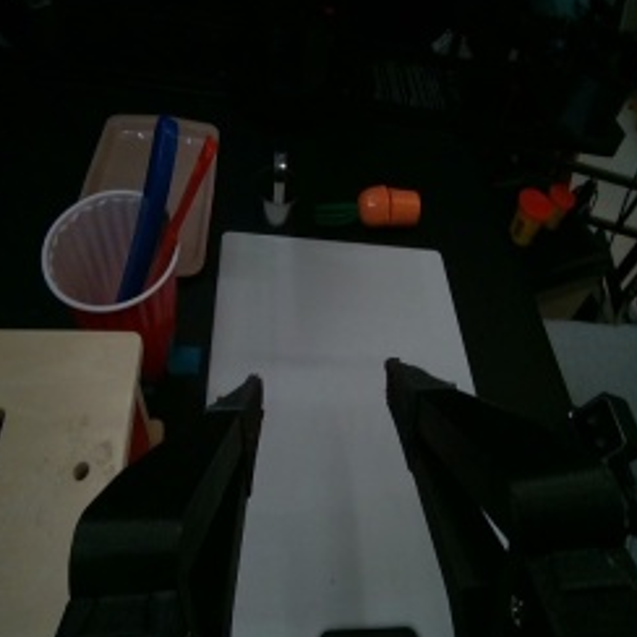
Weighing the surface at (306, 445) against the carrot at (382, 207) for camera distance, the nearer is the surface at (306, 445).
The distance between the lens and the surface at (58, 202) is 50 cm.
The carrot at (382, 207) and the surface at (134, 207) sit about 31 cm from each other.
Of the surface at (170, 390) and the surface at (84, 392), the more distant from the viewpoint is the surface at (170, 390).
